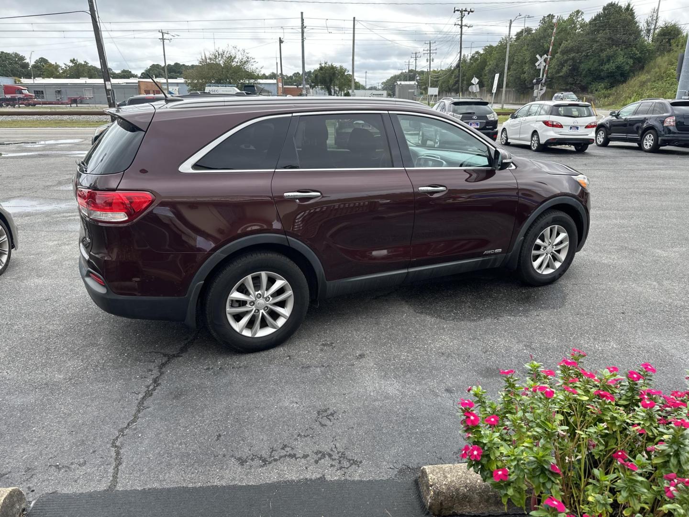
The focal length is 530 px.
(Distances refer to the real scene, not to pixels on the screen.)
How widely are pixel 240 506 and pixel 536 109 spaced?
58.7 feet

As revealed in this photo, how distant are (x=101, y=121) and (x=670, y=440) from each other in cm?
3712

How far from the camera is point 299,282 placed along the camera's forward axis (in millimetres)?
3861

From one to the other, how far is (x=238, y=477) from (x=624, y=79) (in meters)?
76.0

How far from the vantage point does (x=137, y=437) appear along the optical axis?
2.92 metres

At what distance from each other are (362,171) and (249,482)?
235cm

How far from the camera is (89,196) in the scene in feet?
11.1

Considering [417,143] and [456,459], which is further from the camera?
[417,143]

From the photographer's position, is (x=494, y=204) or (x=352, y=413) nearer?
(x=352, y=413)

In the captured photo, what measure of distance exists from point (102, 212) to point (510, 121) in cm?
1808

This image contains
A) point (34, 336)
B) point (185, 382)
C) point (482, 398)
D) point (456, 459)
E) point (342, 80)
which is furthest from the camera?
point (342, 80)

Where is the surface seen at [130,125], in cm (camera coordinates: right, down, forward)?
(-145, -90, 357)

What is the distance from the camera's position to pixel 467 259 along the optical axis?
4629 millimetres

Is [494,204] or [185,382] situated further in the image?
[494,204]

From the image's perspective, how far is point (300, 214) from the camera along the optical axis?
3738mm

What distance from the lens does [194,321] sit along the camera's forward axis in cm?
368

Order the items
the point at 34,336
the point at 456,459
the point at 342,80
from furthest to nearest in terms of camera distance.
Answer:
the point at 342,80 > the point at 34,336 > the point at 456,459

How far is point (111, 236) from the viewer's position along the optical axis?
3369 millimetres

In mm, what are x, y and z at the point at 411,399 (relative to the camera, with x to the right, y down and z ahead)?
(419, 879, 3285)

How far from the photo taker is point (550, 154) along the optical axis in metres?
16.9

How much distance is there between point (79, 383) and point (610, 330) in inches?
156

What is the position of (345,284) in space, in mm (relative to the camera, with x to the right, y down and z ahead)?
(9, 203, 4105)

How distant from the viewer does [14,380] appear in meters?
3.49
